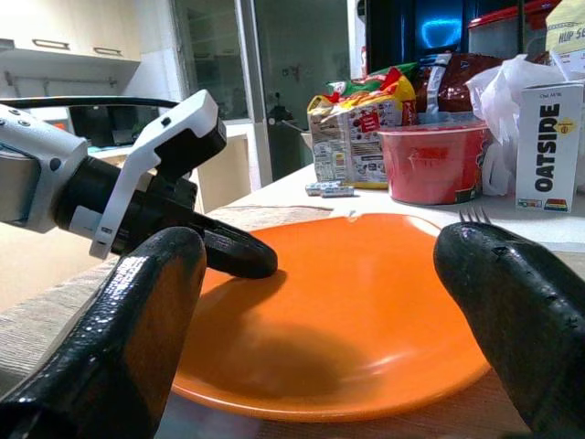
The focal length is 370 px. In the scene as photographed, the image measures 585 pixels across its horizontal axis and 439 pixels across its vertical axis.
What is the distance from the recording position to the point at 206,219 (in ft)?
0.772

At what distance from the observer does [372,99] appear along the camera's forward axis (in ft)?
1.633

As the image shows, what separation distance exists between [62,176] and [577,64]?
1.564 feet

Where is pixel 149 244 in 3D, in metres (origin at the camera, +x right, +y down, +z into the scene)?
(-0.031, 0.007, 0.080)

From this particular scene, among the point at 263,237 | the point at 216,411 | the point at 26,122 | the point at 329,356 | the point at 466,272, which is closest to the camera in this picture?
the point at 466,272

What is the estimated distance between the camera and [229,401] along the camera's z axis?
5.10 inches

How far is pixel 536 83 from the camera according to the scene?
0.333m

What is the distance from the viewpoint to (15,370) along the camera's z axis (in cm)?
17.8

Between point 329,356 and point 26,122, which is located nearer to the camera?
point 329,356

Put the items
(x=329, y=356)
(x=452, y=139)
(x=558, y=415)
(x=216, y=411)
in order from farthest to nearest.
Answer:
(x=452, y=139), (x=329, y=356), (x=216, y=411), (x=558, y=415)

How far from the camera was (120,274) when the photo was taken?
6.9 centimetres

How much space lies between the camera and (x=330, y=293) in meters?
0.220

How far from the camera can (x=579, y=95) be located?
1.002 feet

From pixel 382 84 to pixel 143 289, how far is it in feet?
1.676

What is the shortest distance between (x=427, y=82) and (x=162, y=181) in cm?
44.1

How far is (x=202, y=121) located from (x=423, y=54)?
20.99 inches

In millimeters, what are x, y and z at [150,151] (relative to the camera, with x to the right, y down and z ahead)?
(-71, -32, 183)

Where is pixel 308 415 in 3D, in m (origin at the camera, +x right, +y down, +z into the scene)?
(0.005, 0.064, 0.116)

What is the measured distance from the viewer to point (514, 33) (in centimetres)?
47.6

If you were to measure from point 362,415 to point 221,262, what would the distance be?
0.459ft

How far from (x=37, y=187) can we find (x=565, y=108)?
0.396 metres

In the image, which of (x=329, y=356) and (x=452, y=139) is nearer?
(x=329, y=356)
